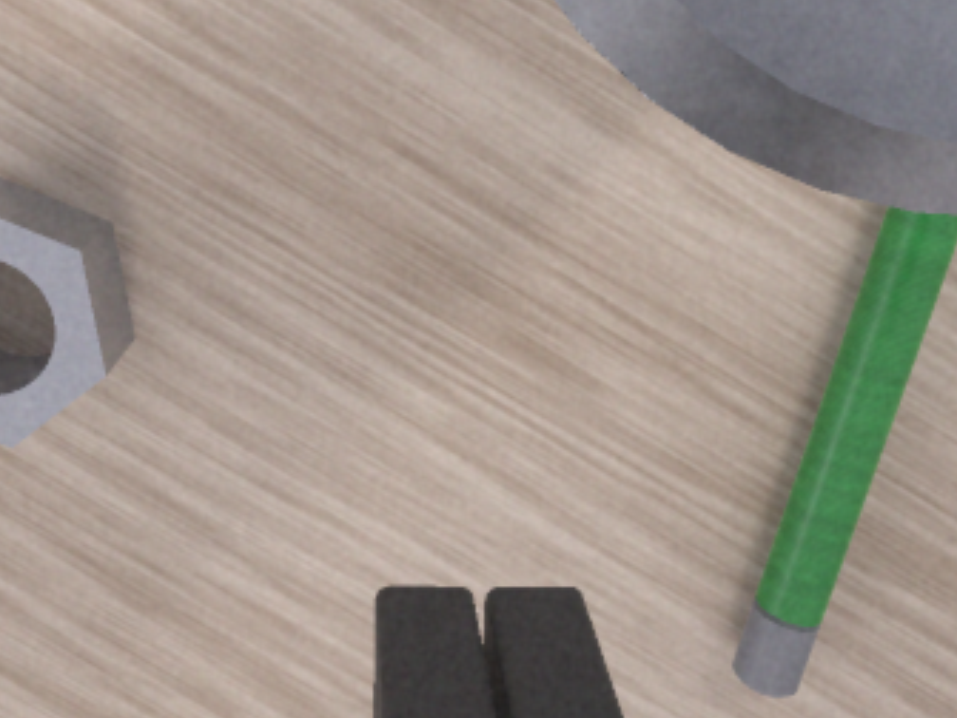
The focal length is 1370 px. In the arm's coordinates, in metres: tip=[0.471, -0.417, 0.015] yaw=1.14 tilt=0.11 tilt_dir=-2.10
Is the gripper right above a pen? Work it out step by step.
Pen: pixel (844, 445)
Spot straight below the gripper: (482, 278)
Error right in the picture ≈ 0.051 m
Error up in the picture ≈ -0.020 m
Picture right, in the arm's axes = (cos(yaw), sin(yaw)) = (cos(1.14), sin(1.14)) = (0.418, 0.909)
Picture up, in the arm's axes = (-sin(yaw), cos(yaw)) = (-0.909, 0.418)
Move = error right × picture right + error up × picture up = 0.051 × (0.418, 0.909) + (-0.020) × (-0.909, 0.418) = (0.039, 0.038) m
Target = tip + move = (0.471, -0.417) + (0.039, 0.038) = (0.510, -0.379) m
Distance to move = √(0.039² + 0.038²) = 0.054 m
Lined up (within 0.02 m)? 0.054 ≥ 0.02, so no
